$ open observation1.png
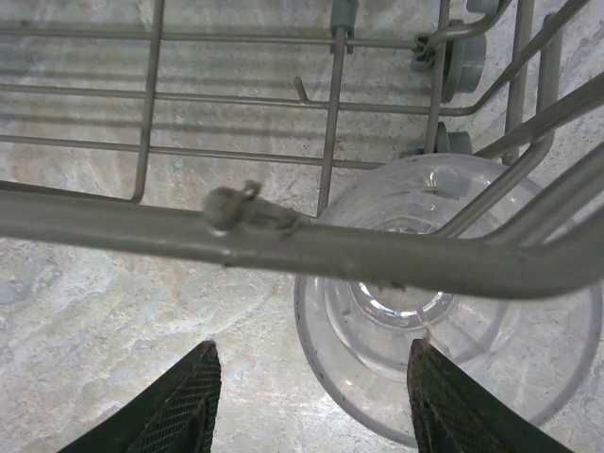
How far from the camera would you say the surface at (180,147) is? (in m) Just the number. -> 0.208
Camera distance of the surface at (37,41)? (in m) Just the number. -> 0.221
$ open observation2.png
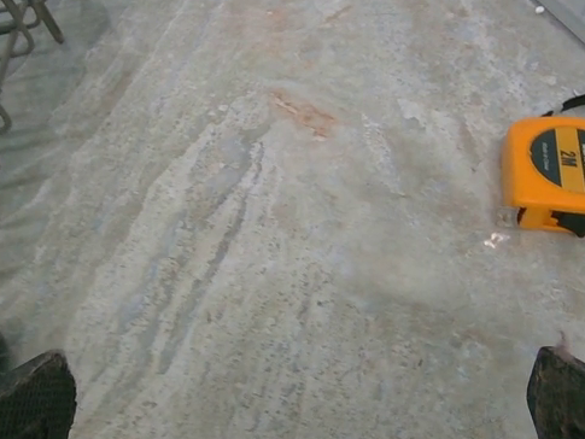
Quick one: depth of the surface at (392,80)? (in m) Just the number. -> 0.288
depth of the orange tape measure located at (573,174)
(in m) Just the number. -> 0.207
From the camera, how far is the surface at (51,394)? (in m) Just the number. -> 0.088
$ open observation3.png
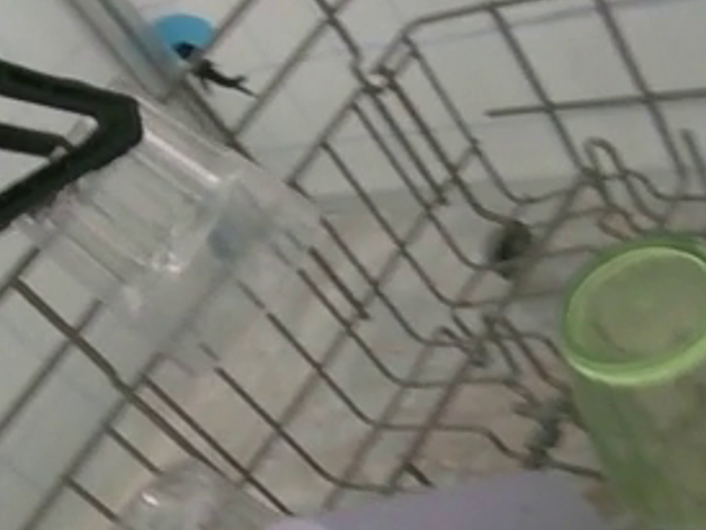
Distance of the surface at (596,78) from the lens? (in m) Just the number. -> 0.639
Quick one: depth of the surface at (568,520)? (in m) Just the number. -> 0.363
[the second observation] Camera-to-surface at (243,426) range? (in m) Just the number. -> 0.177
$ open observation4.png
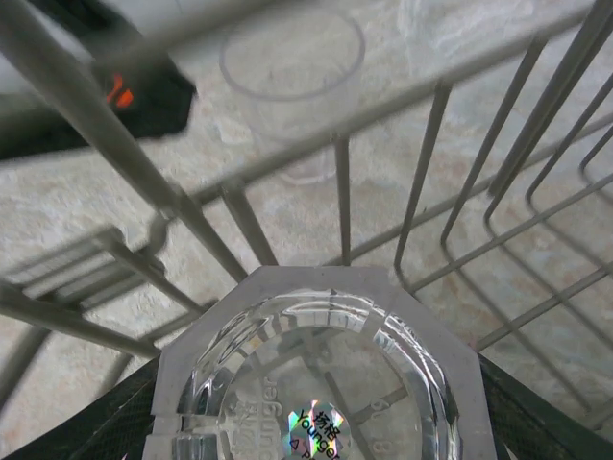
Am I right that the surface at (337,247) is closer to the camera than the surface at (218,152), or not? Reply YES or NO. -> YES.
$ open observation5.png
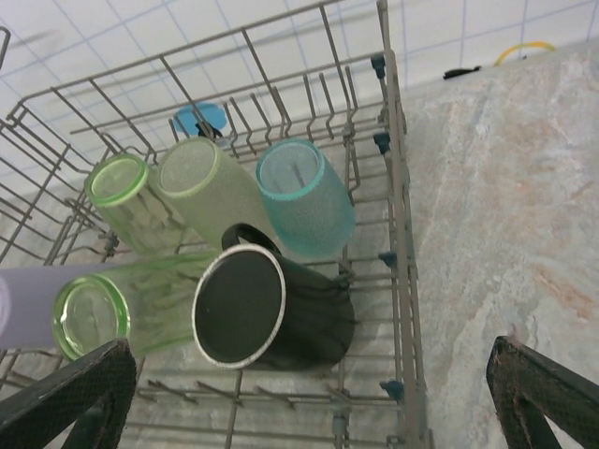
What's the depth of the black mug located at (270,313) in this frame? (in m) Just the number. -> 0.219
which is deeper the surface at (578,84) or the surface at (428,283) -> surface at (578,84)
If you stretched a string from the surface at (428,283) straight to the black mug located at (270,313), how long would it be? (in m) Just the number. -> 0.179
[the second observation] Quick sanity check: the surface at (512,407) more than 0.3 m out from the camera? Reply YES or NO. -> NO.
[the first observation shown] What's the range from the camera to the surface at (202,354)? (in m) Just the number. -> 0.088
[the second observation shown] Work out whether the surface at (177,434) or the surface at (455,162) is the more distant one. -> surface at (455,162)
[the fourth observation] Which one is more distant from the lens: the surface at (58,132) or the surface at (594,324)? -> surface at (594,324)
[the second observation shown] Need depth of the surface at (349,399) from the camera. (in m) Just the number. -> 0.179
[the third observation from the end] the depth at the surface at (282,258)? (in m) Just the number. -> 0.381
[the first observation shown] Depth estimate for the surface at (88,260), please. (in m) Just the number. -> 0.213
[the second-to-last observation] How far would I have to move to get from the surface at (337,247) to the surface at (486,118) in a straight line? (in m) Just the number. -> 0.159
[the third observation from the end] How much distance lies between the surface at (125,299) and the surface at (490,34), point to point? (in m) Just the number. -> 0.376
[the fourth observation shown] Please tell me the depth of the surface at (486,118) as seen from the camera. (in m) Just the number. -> 0.288
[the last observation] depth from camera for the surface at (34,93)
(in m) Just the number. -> 0.539
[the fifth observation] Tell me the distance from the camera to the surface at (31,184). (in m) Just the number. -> 0.691
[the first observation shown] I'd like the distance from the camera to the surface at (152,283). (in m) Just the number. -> 0.208
